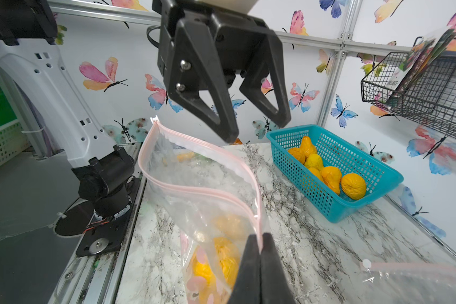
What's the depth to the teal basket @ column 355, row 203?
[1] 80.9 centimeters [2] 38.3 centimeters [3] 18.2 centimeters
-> [2] 38.3 centimeters
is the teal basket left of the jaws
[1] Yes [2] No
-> [2] No
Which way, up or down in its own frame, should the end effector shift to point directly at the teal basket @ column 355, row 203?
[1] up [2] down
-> [2] down
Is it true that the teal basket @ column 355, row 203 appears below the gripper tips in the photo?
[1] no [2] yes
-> [1] no
